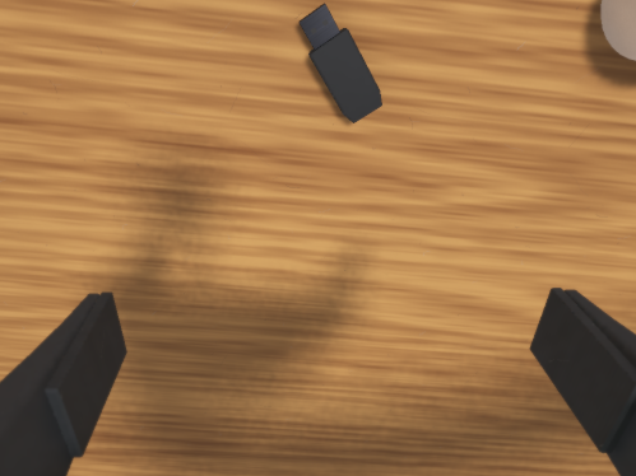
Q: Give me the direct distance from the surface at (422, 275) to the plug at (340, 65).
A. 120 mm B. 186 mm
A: A.
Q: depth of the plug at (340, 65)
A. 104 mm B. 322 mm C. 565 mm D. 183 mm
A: D.
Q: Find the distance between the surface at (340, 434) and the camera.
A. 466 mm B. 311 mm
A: B.
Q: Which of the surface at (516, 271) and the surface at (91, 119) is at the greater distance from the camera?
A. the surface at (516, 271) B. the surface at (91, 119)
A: A.
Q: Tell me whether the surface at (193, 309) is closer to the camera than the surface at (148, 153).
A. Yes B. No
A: B.
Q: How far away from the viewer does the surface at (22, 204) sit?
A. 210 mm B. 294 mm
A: A.
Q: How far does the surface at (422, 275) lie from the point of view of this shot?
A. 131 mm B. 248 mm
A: B.
